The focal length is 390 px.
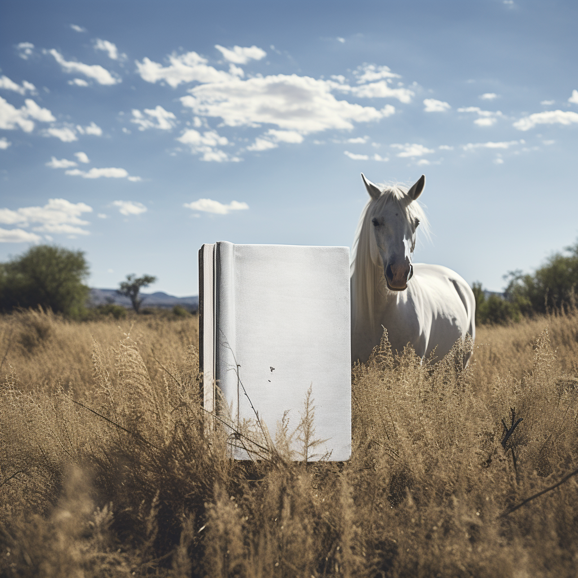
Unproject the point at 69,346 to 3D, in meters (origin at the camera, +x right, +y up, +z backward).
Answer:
(-3.64, -0.95, -6.42)

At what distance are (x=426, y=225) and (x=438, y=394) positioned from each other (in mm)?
1764

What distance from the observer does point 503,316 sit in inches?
603

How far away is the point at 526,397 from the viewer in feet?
8.96

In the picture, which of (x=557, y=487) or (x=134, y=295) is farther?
(x=134, y=295)

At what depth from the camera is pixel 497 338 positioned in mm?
6977

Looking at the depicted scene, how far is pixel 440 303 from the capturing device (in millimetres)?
4332

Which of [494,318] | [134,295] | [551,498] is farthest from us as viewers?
[134,295]

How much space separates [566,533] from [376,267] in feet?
6.82

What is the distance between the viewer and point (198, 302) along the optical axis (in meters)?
2.21

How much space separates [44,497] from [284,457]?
4.25 ft

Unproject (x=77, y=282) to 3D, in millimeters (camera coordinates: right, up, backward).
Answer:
(-16310, 501, -29953)

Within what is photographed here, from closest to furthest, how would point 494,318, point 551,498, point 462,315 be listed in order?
point 551,498 → point 462,315 → point 494,318

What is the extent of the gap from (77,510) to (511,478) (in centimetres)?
200

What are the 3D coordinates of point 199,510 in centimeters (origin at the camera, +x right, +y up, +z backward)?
(-43, -106, -185)

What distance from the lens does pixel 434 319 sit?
13.6 feet

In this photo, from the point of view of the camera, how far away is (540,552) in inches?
55.0

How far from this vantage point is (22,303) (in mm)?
28156

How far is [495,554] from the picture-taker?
139 cm

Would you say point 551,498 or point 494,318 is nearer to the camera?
point 551,498

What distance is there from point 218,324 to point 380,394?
113cm

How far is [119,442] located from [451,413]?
1946mm

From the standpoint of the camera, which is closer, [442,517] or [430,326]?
[442,517]
